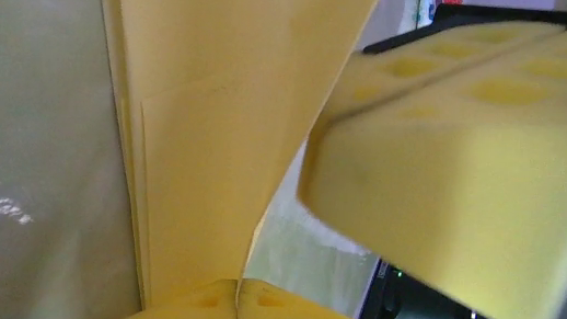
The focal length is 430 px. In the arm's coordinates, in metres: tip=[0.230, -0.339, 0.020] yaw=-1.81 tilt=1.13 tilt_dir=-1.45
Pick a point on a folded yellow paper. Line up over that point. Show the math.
Folded yellow paper: at (232, 42)
Where the gripper would land: (237, 274)
Offset right in the image ≈ -0.012 m
Offset up in the image ≈ 0.050 m
Image right, in the arm's axes = (cos(yaw), sin(yaw)) = (cos(-1.81), sin(-1.81)) = (-0.237, -0.972)
Image up, in the arm's axes = (-sin(yaw), cos(yaw)) = (0.972, -0.237)
Move = offset right × image right + offset up × image up = -0.012 × (-0.237, -0.972) + 0.050 × (0.972, -0.237) = (0.051, 0.000) m
New position = tip + move = (0.230, -0.339) + (0.051, 0.000) = (0.281, -0.339) m
Distance to move = √(0.051² + 0.000²) = 0.051 m
Lined up already (within 0.02 m)? 0.051 ≥ 0.02, so no
